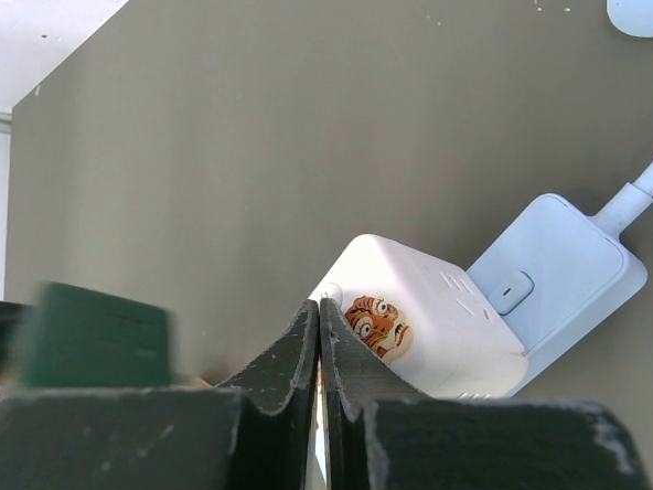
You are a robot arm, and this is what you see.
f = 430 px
**what is distance of the spot at (590,187) to the camera
(in cm)**
17.5cm

**Need depth of the spot at (158,136) from the camera. (in cm)**
41.2cm

**Along the viewing direction, how far away is the spot at (309,108)? (in cm)**
28.4cm

